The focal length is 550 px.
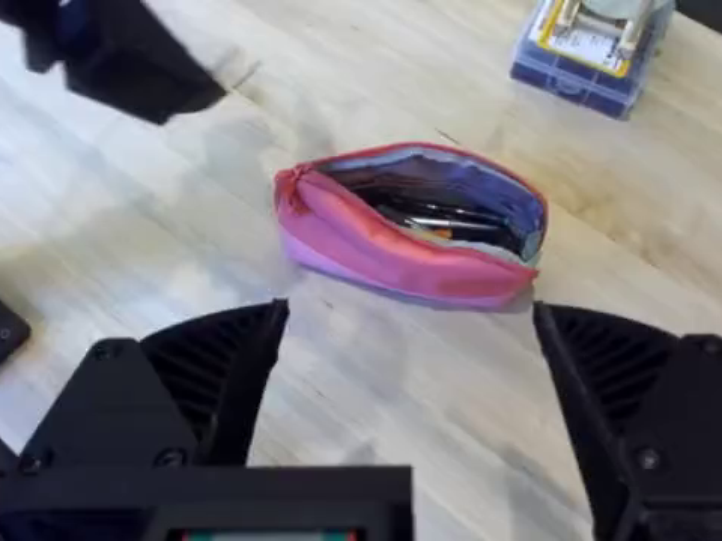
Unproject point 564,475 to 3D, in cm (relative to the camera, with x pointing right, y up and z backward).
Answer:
(16.1, -16.2, -42.4)

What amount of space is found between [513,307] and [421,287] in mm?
93

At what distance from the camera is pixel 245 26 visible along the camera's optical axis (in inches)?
24.23

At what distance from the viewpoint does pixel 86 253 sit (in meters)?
0.514

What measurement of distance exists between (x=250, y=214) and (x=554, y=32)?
36.1cm

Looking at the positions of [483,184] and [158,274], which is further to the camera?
[158,274]

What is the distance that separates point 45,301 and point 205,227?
145mm

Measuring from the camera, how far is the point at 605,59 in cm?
53.8

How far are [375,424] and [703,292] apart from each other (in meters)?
0.318

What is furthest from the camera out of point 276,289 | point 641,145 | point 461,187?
point 641,145

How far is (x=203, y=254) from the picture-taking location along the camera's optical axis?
0.509m

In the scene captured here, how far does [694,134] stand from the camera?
54.2cm

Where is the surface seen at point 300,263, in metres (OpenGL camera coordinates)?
(-0.054, 0.006, -0.500)

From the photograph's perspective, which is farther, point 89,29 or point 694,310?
point 694,310

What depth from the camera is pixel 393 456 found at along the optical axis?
17.12 inches

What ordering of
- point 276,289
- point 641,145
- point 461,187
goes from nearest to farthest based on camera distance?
point 461,187
point 276,289
point 641,145

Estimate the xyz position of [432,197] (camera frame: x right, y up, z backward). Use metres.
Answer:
(0.062, 0.063, -0.469)

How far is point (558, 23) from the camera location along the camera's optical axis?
1.778 feet

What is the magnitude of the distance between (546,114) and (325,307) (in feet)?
1.002

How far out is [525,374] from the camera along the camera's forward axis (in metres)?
0.456

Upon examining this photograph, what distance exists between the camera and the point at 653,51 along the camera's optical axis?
0.542 meters

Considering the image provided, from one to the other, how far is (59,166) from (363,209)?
1.049 feet

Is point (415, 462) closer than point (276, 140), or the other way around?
point (415, 462)
